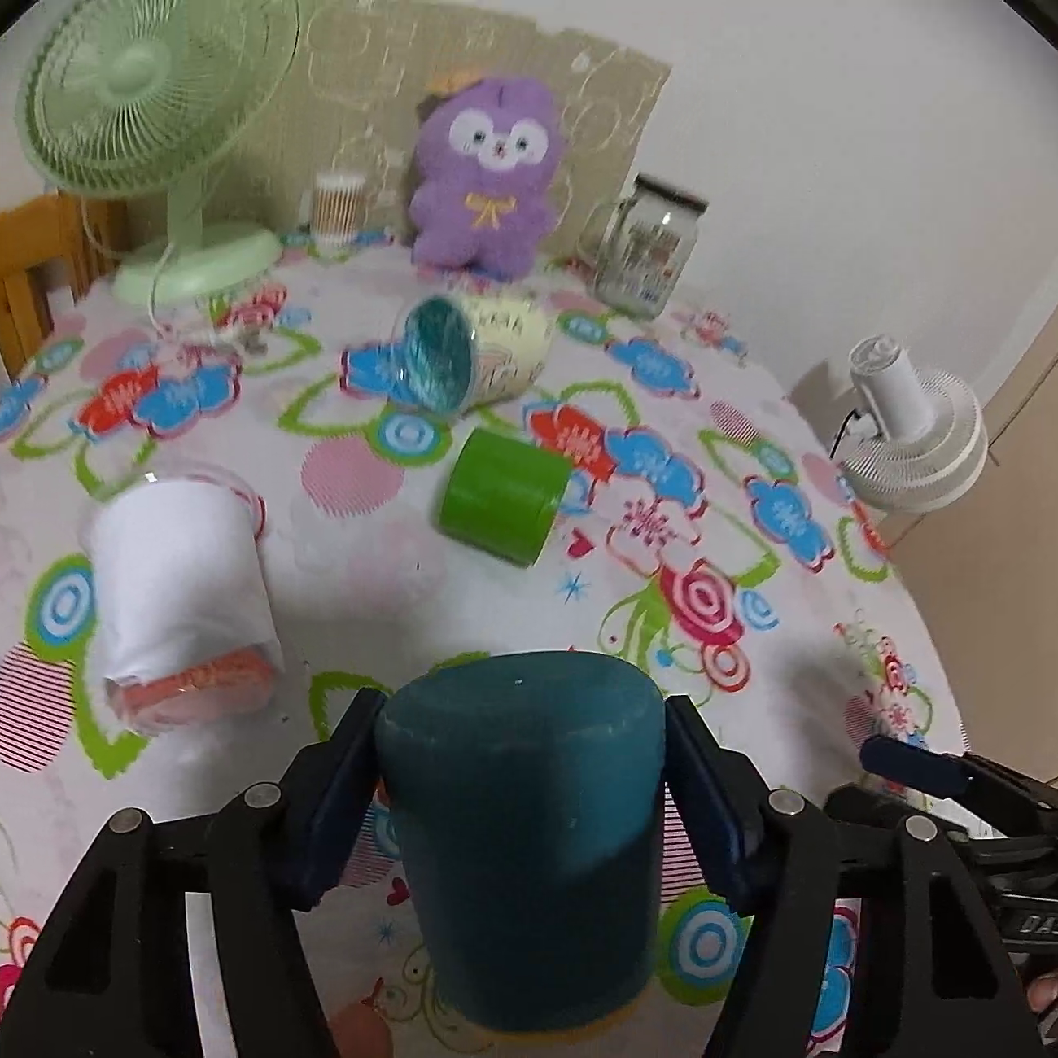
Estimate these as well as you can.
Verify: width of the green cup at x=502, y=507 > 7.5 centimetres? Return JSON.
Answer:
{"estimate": false}
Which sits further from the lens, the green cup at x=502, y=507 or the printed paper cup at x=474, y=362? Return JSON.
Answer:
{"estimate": "printed paper cup"}
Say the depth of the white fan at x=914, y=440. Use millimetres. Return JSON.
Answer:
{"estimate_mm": 576}
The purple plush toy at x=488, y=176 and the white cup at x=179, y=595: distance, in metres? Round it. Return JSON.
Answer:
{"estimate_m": 0.43}
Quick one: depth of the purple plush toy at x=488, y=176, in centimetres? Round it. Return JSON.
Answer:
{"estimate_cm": 35}
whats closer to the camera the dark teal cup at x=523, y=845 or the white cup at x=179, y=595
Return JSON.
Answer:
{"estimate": "dark teal cup"}
